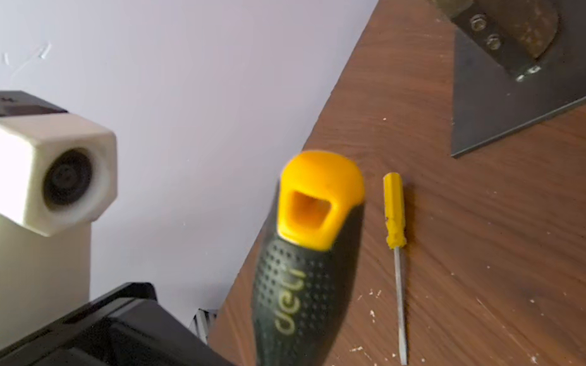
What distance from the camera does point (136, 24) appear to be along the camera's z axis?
55.1 cm

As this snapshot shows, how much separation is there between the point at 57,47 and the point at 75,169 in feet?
1.551

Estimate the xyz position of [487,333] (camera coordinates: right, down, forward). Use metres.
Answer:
(0.129, 0.093, 0.273)

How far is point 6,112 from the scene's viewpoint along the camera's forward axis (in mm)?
134

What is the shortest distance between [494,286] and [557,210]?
0.060 meters

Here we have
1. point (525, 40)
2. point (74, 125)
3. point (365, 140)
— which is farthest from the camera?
point (365, 140)

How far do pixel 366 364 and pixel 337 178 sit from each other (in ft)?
0.996

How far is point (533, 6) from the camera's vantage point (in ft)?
0.991

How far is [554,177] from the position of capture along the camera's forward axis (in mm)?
277

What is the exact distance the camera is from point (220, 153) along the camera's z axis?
0.635m

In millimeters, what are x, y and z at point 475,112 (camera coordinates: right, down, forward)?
(154, -54, 356)

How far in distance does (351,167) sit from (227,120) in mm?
546

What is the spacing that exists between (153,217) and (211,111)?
0.571ft

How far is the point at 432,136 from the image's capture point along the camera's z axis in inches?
15.51

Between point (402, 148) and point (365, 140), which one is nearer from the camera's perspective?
point (402, 148)

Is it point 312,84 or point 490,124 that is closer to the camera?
point 490,124

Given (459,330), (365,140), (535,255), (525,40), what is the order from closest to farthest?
(535,255) → (459,330) → (525,40) → (365,140)

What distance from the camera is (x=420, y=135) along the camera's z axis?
411 millimetres

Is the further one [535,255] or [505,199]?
[505,199]

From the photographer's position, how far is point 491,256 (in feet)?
0.962

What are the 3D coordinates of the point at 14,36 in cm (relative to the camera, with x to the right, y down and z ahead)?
(-33.1, -16.1, 51.9)

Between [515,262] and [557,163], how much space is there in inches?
2.66

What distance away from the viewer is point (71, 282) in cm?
16.6
